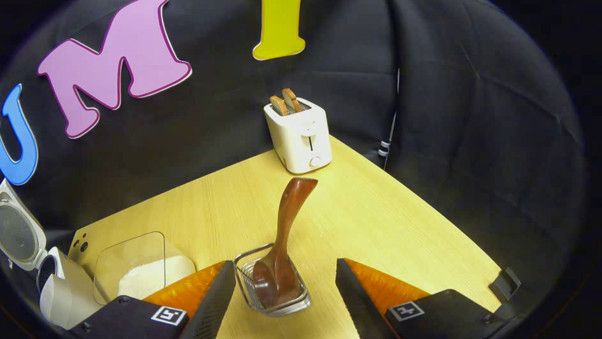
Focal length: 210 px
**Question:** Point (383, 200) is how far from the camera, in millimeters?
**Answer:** Approximately 414 millimeters

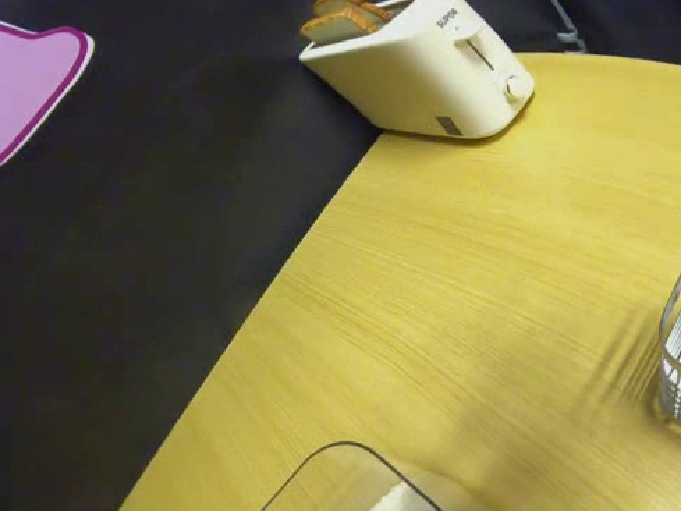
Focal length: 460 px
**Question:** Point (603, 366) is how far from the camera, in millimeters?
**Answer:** Approximately 254 millimeters

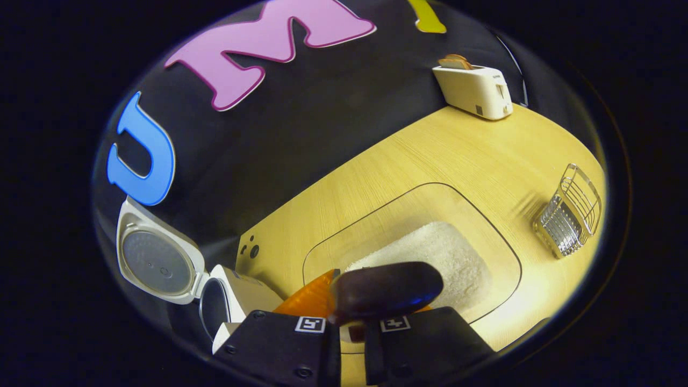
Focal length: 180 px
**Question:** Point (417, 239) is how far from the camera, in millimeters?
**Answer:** Approximately 243 millimeters

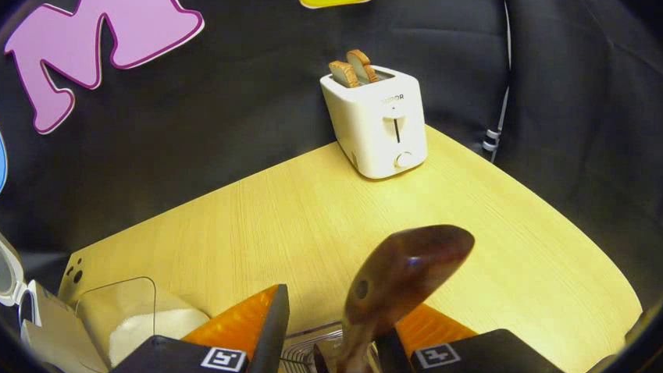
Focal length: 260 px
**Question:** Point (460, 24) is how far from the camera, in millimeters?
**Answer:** Approximately 386 millimeters

